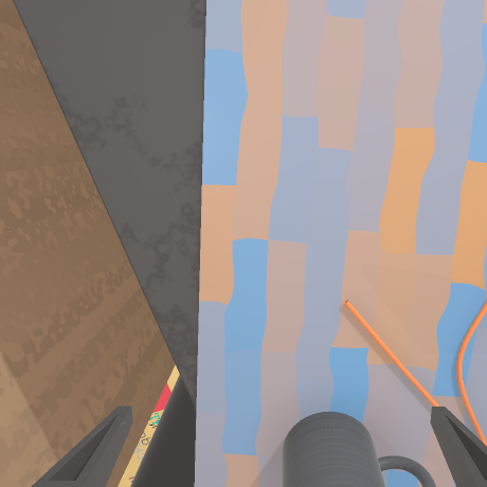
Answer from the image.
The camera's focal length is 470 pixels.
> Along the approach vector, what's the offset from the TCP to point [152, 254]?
approximately 9.6 in
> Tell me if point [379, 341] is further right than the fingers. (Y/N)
Y
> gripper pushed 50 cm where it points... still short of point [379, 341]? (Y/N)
N
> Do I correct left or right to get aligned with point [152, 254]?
left
